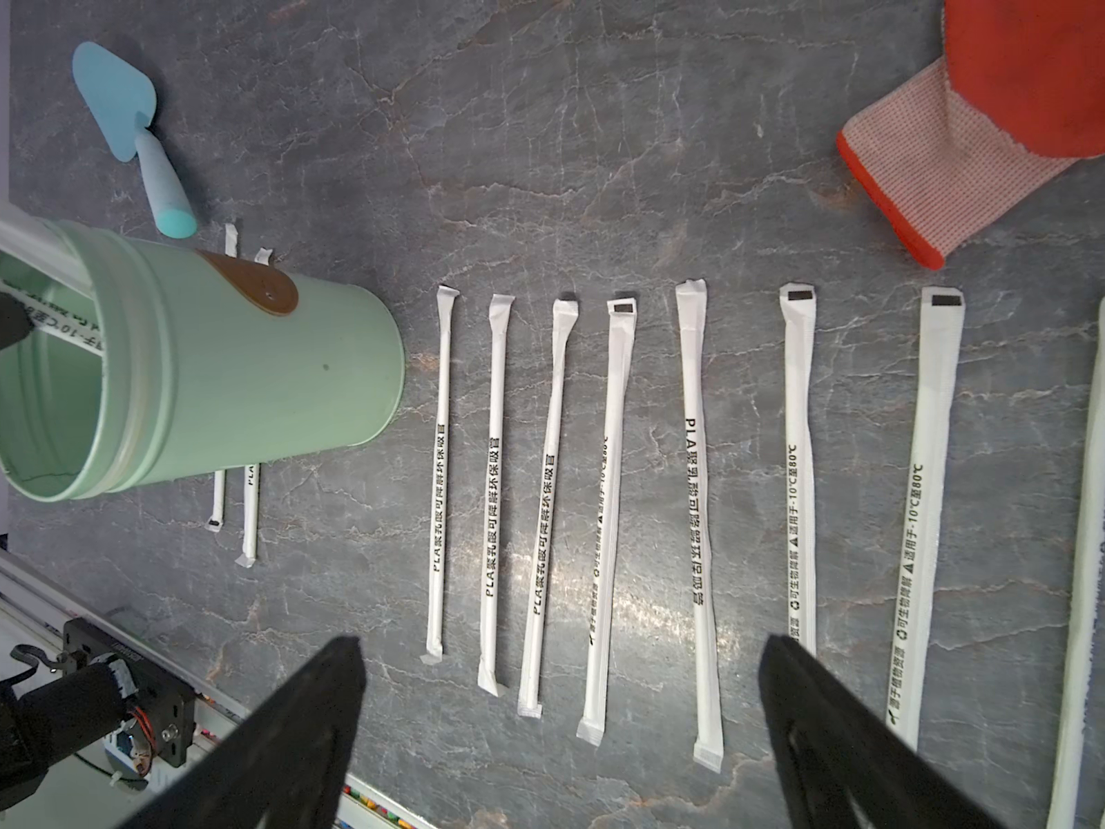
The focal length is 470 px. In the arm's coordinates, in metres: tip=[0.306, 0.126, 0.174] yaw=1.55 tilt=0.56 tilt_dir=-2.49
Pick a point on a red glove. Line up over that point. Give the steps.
Red glove: pixel (1052, 79)
Where the gripper would land: (669, 497)
Error right in the image ≈ 0.141 m
Error up in the image ≈ 0.164 m
Image right, in the arm's axes = (cos(yaw), sin(yaw)) = (cos(1.55), sin(1.55)) = (0.021, 1.000)
Image up, in the arm's axes = (-sin(yaw), cos(yaw)) = (-1.000, 0.021)
Move = error right · image right + error up · image up = 0.141 · (0.021, 1.000) + 0.164 · (-1.000, 0.021) = (-0.161, 0.144) m
New position = tip + move = (0.306, 0.126) + (-0.161, 0.144) = (0.145, 0.270) m
Length of the move = √((-0.161)² + 0.144²) = 0.216 m
Lined up already (within 0.02 m)? 0.216 ≥ 0.02, so no
